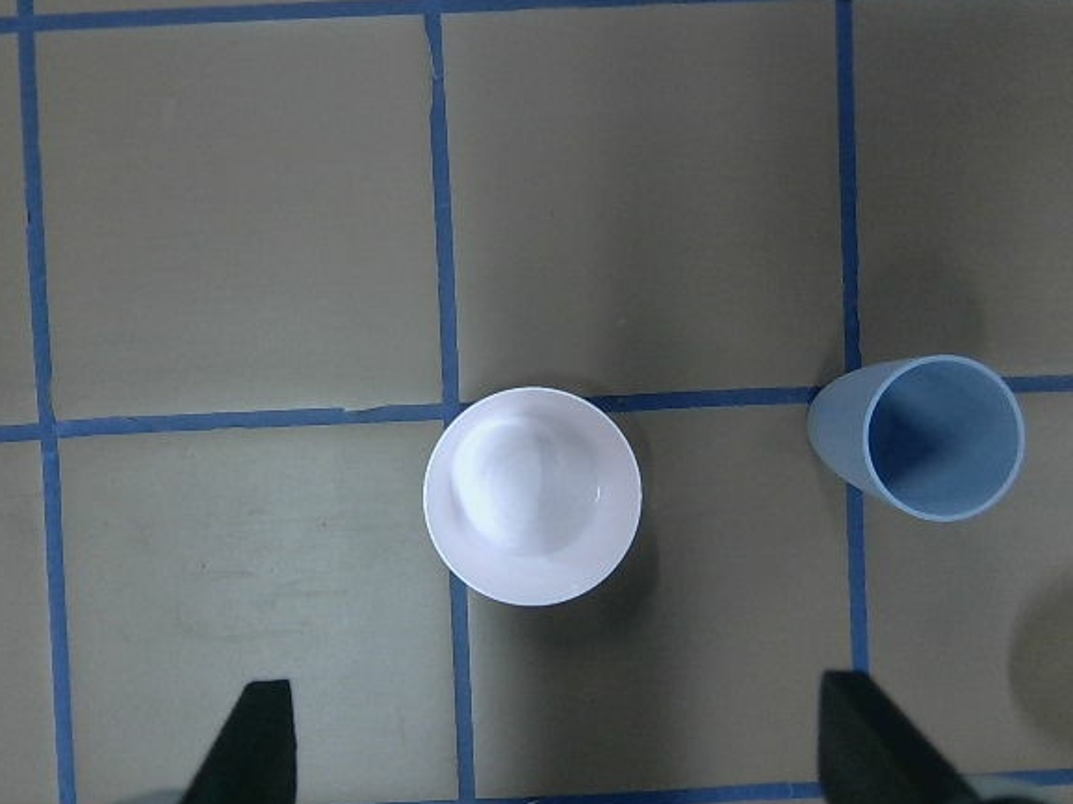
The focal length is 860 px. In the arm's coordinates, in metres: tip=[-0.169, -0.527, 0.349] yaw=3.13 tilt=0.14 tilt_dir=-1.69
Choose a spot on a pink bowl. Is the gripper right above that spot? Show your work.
Pink bowl: pixel (531, 492)
Going straight down, the gripper lands at: (502, 495)
Offset right in the picture ≈ 0.018 m
Offset up in the picture ≈ 0.001 m
Picture right, in the arm's axes = (cos(yaw), sin(yaw)) = (cos(3.13), sin(3.13)) = (-1.000, 0.012)
Picture up, in the arm's axes = (-sin(yaw), cos(yaw)) = (-0.012, -1.000)
Move = offset right × picture right + offset up × picture up = 0.018 × (-1.000, 0.012) + 0.001 × (-0.012, -1.000) = (-0.018, -0.001) m
New position = tip + move = (-0.169, -0.527) + (-0.018, -0.001) = (-0.187, -0.528) m
Distance to move = √((-0.018)² + (-0.001)²) = 0.018 m
Lined up (within 0.02 m)? 0.018 < 0.02, so yes
